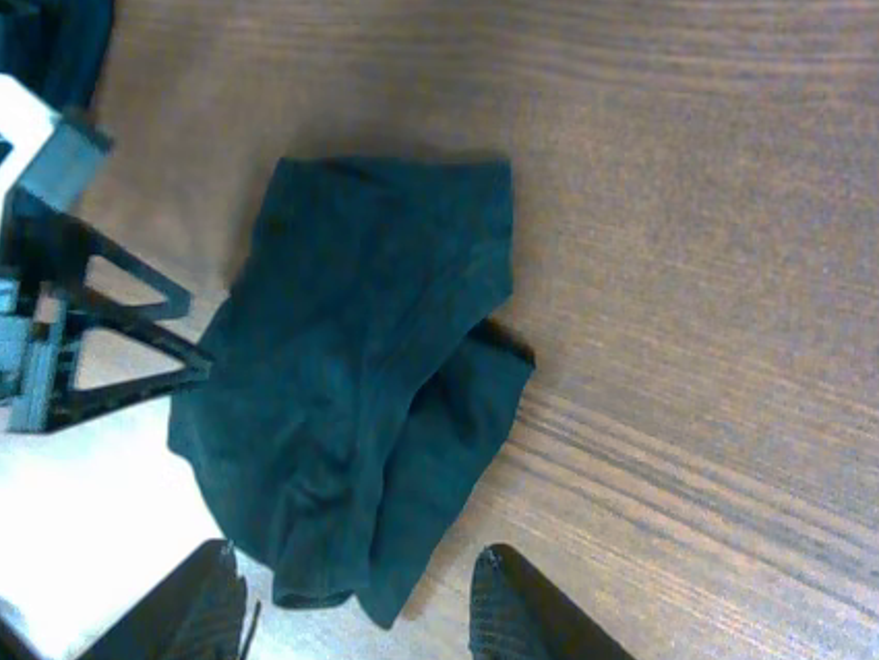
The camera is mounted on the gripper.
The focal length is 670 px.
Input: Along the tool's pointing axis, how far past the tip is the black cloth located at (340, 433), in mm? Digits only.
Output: 201
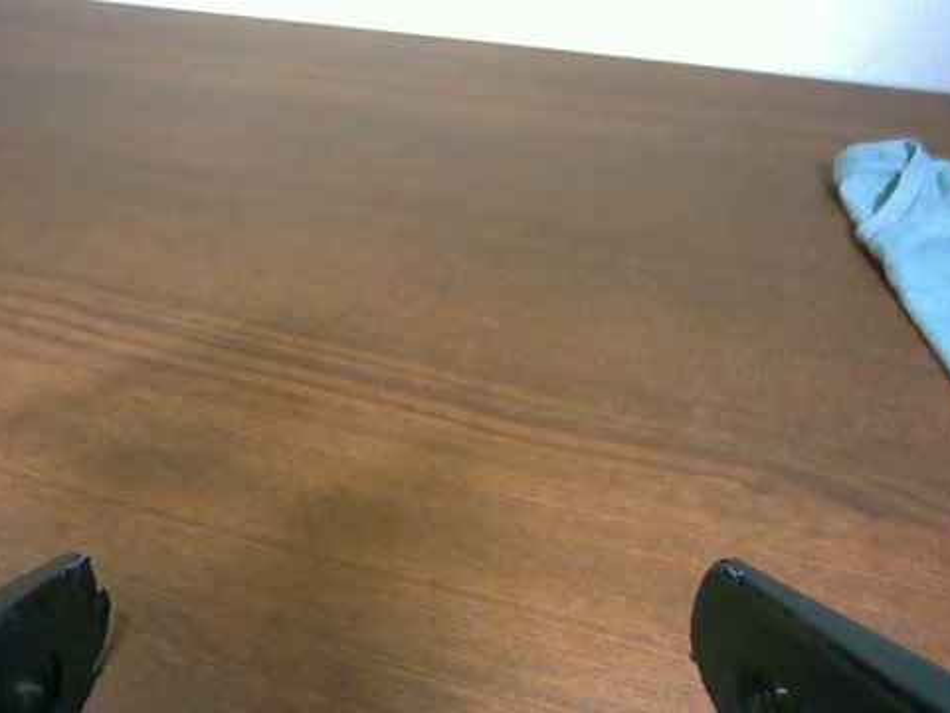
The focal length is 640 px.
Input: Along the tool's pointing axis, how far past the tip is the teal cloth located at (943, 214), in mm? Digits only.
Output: 304
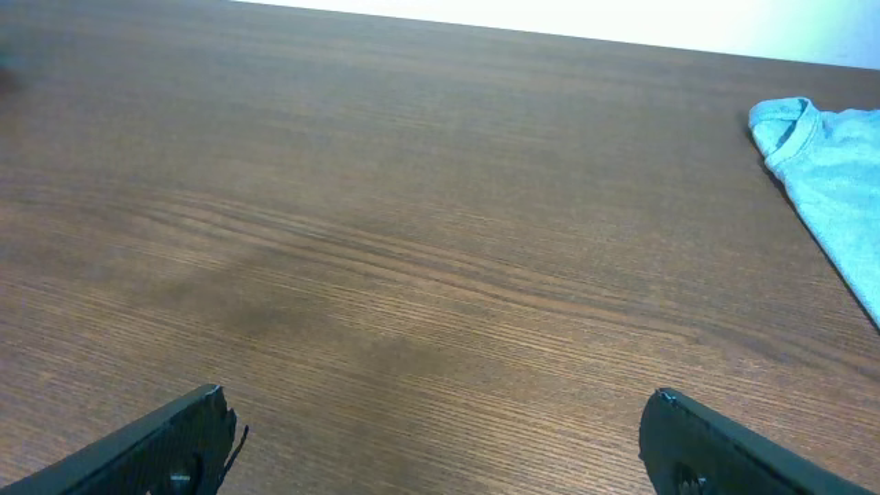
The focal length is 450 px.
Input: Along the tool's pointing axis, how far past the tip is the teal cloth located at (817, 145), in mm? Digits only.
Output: 306
